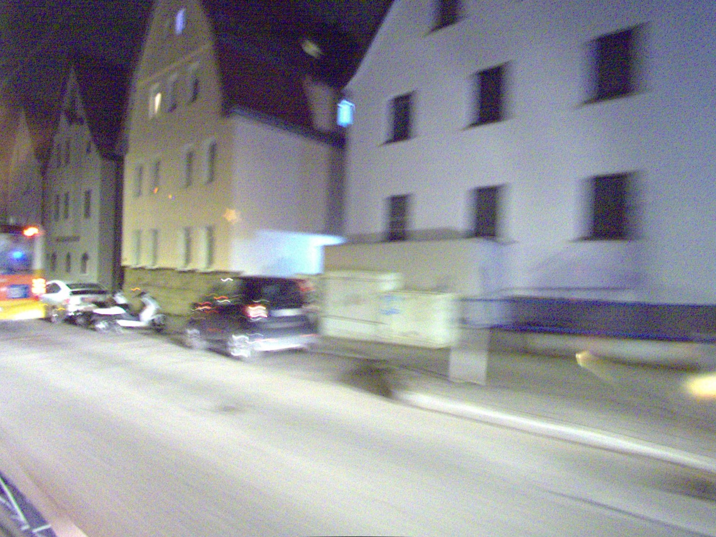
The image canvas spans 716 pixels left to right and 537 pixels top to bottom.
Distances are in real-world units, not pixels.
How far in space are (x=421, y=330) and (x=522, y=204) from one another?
4.29m

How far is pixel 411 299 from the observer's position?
374 inches

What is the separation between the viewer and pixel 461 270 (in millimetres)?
10086

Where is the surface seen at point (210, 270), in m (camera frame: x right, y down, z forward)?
(-5.35, 0.05, 16.26)

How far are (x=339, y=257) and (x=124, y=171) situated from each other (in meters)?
14.0

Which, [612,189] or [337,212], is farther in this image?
[337,212]

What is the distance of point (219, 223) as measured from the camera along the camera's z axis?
50.6 feet

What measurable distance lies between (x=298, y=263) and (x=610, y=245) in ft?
35.4

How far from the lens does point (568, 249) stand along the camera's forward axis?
1032 cm

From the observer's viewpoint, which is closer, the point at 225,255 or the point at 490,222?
the point at 490,222

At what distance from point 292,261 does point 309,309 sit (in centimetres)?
856

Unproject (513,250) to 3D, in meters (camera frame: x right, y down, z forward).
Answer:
(3.90, -0.43, 11.17)

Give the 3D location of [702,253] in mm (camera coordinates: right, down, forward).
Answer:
(6717, -280, 8685)

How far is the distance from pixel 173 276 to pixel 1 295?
645 cm

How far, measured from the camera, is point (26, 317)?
12.1 metres

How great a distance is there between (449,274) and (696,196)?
5.01 metres

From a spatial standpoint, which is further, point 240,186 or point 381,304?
point 240,186

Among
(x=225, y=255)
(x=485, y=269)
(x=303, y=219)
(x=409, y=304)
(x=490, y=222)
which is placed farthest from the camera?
(x=303, y=219)

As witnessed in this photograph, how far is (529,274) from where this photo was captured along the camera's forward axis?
10.9 metres

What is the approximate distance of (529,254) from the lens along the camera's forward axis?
10.9m

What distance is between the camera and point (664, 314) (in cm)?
911

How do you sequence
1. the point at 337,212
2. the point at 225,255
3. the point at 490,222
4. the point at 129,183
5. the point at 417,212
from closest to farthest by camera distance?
the point at 490,222 < the point at 417,212 < the point at 225,255 < the point at 337,212 < the point at 129,183

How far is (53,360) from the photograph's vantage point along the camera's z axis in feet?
26.7
